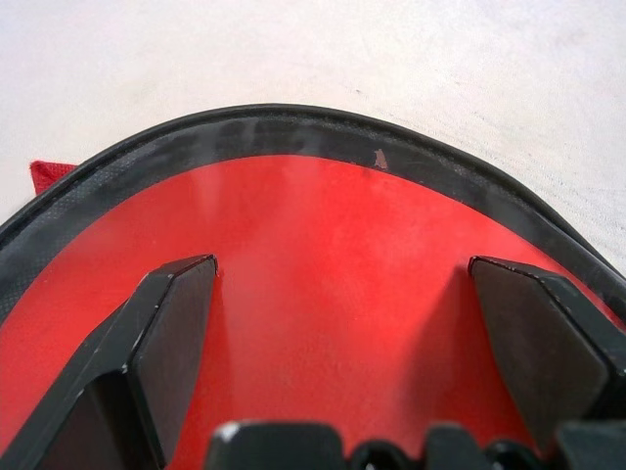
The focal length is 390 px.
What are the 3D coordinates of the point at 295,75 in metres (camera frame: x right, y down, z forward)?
(-0.007, -0.068, 0.162)

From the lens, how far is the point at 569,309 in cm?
6.8

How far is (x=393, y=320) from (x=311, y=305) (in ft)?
0.072

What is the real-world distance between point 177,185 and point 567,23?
18.6 cm

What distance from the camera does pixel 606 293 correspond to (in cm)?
10.3

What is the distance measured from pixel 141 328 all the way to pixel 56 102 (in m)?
0.142

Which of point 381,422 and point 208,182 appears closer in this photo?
point 381,422

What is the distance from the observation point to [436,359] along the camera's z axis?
9.5 cm

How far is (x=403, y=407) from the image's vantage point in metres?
0.091

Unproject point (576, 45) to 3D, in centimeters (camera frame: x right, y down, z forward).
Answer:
(11.5, -8.3, 16.5)

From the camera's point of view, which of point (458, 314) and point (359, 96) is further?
point (359, 96)

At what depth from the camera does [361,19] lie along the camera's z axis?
0.180 metres

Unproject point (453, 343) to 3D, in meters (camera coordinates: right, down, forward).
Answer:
(0.035, 0.027, 0.097)

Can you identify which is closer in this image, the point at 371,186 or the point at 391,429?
the point at 391,429

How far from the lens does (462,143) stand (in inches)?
5.61

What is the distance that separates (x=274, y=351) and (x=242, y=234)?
0.036m

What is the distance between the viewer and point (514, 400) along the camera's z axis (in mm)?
80

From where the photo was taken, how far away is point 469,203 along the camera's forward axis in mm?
119

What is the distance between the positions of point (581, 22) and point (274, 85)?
5.64 inches

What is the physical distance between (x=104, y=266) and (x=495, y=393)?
0.108 m

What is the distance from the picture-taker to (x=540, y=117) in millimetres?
144
